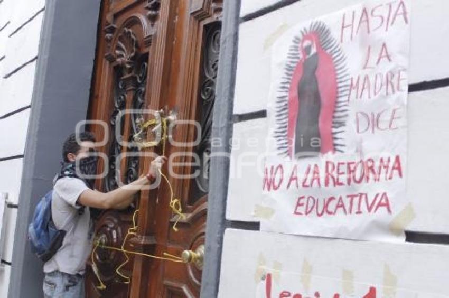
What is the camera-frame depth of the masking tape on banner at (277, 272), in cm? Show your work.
Opposite edges: (277, 261), (276, 281)
True size across the view ~ 6.8 cm
Apparent size = sqrt((277 - 276)**2 + (281 - 261)**2) = 20 px
Focal length ~ 520 px
Depth = focal length * true size / apparent size = 520 * 6.8 / 20 = 176.8 cm
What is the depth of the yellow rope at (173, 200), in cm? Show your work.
Opposite edges: (163, 173), (175, 231)
True size across the view ~ 30.7 cm
Apparent size = sqrt((175 - 163)**2 + (231 - 173)**2) = 59 px
Depth = focal length * true size / apparent size = 520 * 30.7 / 59 = 270.6 cm
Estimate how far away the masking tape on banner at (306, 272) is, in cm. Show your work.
Opposite edges: (307, 259), (304, 289)
True size across the view ~ 9.6 cm
Apparent size = sqrt((307 - 304)**2 + (289 - 259)**2) = 30 px
Depth = focal length * true size / apparent size = 520 * 9.6 / 30 = 166.4 cm
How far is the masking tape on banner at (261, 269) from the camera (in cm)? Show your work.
Opposite edges: (262, 253), (258, 282)
True size across the view ~ 10.1 cm
Apparent size = sqrt((262 - 258)**2 + (282 - 253)**2) = 29 px
Depth = focal length * true size / apparent size = 520 * 10.1 / 29 = 181.1 cm
